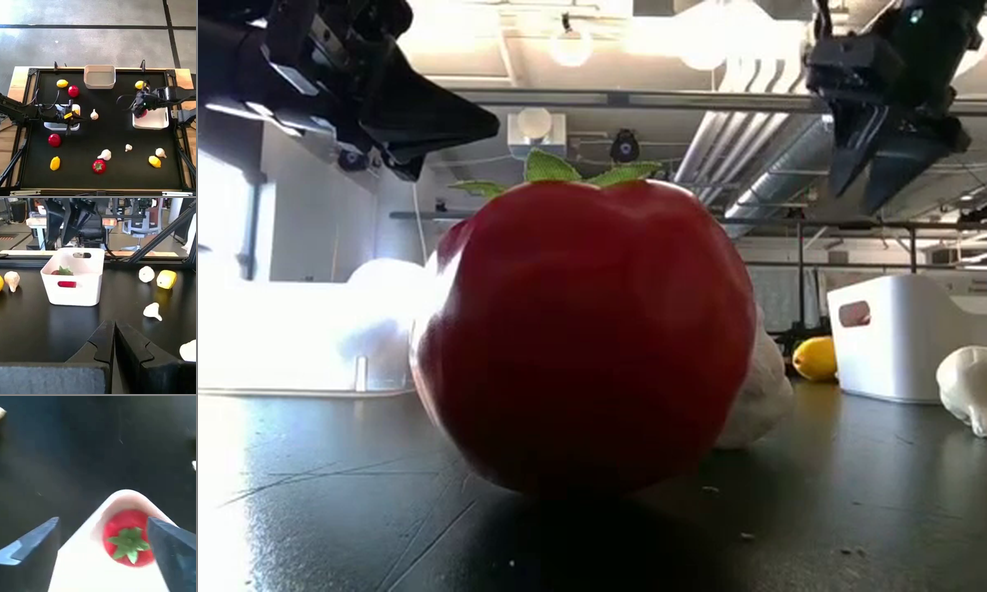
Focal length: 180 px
Aim at the red tomato @ (129, 538) image vertical direction ... down
left/right shift for the red tomato @ (129, 538) (mm) ... right 31
the red tomato @ (129, 538) depth (from camera) (mm) ... 189
